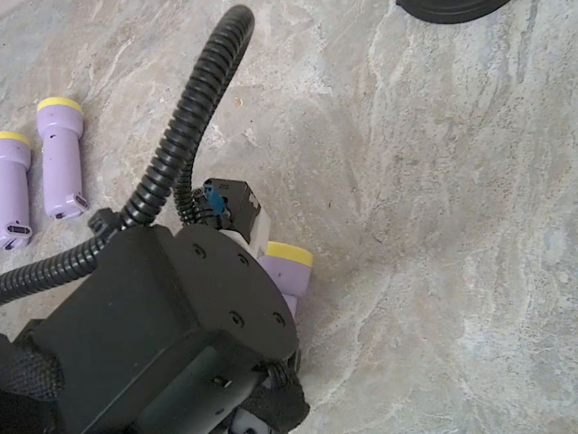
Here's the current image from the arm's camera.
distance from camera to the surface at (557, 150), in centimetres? Roughly 32.6 cm from the viewpoint.
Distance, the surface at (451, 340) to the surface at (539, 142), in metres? Close to 0.149 m.
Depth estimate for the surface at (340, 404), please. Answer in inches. About 12.7 in from the camera.
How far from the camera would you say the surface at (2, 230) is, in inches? It's roughly 17.6 in from the lens.
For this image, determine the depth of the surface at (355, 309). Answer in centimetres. Roughly 33.9 cm.
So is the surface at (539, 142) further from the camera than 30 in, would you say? no
